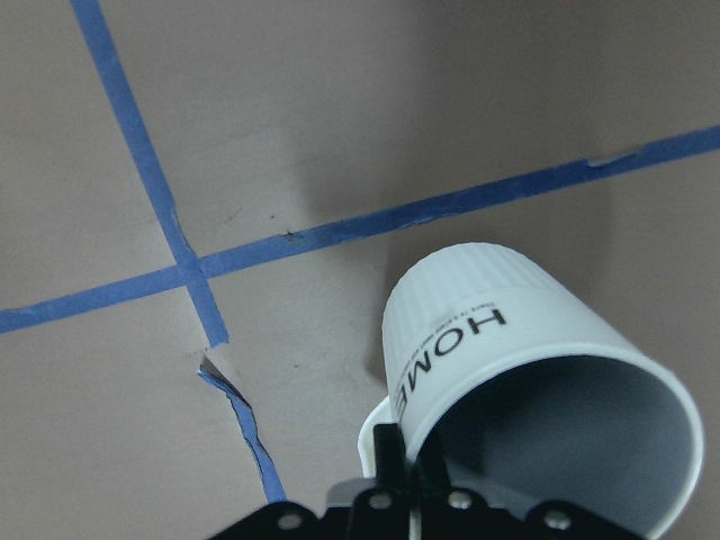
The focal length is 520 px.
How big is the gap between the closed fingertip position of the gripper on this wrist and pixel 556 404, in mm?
78

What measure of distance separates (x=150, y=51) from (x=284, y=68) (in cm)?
5.5

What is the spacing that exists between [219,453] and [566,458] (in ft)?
0.57

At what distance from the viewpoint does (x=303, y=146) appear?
223mm

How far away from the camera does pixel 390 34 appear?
0.21 meters

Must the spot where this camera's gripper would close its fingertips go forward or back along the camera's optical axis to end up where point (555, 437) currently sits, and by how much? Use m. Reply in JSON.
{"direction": "forward", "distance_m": 0.036}

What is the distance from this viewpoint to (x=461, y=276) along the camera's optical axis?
18.1 cm

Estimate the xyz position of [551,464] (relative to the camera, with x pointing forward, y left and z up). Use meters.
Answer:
(0.189, -0.068, -0.071)

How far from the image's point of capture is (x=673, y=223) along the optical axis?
0.759 ft

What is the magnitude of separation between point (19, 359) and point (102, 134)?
4.85 inches

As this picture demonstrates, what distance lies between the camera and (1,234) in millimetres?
237

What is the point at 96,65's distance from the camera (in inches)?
8.40

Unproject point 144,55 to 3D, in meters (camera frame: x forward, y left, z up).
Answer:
(0.212, 0.090, 0.087)

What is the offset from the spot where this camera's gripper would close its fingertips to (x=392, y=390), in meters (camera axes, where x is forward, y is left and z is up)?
(0.012, 0.003, 0.018)

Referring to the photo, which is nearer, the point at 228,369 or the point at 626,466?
the point at 626,466

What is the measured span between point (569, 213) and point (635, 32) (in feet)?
0.25

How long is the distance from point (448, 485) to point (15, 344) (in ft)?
0.76

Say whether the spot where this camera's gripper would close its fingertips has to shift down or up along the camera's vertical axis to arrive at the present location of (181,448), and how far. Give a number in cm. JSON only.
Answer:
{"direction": "down", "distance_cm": 3.5}

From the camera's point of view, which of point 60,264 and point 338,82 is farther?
point 60,264

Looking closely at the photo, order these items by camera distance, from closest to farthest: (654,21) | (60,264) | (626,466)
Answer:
(626,466), (654,21), (60,264)

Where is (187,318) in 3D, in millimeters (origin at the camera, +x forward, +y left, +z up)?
(249, 85, -24)

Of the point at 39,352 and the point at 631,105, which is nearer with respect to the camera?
the point at 631,105

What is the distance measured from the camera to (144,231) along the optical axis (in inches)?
9.27

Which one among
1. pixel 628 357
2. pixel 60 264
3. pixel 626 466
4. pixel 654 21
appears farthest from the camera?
pixel 60 264

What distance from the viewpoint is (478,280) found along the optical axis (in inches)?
6.89

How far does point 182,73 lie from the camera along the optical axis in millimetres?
214

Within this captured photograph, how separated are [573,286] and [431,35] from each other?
0.13 meters
